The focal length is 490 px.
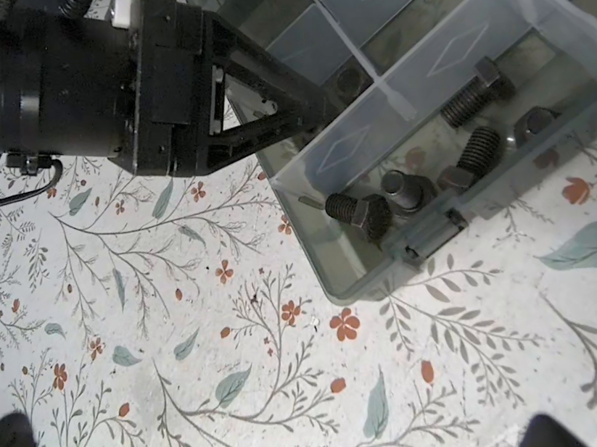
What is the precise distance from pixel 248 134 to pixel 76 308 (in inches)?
10.42

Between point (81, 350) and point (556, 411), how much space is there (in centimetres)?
32.8

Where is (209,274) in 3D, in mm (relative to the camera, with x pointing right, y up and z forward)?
(-62, -31, 335)

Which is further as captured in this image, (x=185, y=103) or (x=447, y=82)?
(x=447, y=82)

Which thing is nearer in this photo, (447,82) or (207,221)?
(447,82)

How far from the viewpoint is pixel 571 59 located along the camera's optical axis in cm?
23.4

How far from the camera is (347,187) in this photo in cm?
28.6

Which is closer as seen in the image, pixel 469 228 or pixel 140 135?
pixel 140 135

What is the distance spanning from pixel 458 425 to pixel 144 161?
178mm

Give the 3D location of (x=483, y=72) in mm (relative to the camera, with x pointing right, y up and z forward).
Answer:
(88, 69, 232)

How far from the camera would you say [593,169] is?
0.737ft

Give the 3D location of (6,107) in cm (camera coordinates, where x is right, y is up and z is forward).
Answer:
(-10.9, 4.1, 17.4)

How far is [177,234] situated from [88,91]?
18.3 centimetres

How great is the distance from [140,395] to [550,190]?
28.4 centimetres

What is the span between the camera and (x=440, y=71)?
238 mm

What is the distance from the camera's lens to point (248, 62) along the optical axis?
0.214 metres

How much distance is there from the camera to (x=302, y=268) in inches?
11.70

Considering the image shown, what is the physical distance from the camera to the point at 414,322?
25.7 cm

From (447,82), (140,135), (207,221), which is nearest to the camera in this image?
(140,135)

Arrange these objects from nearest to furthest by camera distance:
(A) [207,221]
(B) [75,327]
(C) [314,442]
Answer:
(C) [314,442] < (A) [207,221] < (B) [75,327]

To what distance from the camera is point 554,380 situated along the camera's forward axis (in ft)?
0.726

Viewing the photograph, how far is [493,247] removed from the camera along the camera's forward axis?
0.795ft

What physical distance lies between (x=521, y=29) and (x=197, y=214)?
0.231 meters
